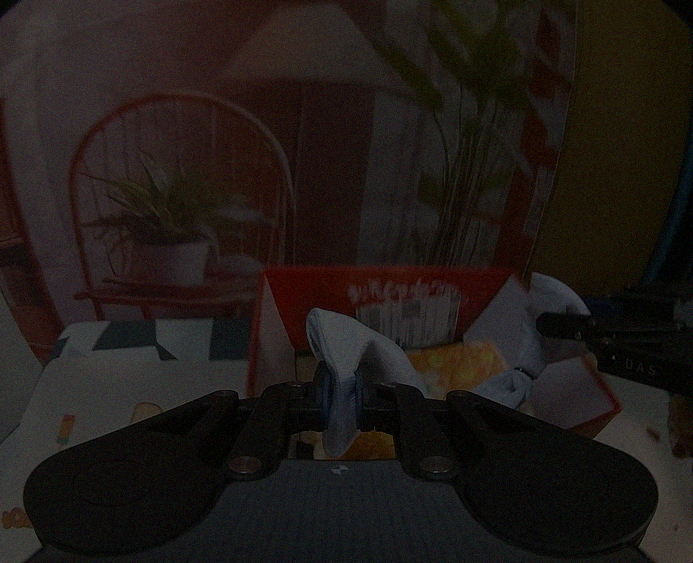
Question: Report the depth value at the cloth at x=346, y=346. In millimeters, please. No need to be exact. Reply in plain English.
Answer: 145 millimetres.

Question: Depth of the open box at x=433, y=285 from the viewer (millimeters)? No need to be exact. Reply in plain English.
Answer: 363 millimetres.

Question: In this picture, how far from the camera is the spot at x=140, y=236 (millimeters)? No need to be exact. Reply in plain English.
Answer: Depth: 472 millimetres.

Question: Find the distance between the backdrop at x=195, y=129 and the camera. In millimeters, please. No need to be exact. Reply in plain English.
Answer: Somewhere near 396 millimetres.

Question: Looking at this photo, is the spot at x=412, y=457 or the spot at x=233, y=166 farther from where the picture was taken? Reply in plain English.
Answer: It's the spot at x=233, y=166.

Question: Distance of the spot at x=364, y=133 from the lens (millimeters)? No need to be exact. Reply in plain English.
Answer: 446 millimetres.

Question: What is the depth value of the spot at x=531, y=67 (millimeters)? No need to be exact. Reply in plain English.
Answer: Roughly 388 millimetres from the viewpoint.

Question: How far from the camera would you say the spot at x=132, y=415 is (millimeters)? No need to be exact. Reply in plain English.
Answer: I'd say 296 millimetres.

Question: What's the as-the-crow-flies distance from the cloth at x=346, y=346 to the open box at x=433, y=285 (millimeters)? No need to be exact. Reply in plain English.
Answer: Approximately 243 millimetres.

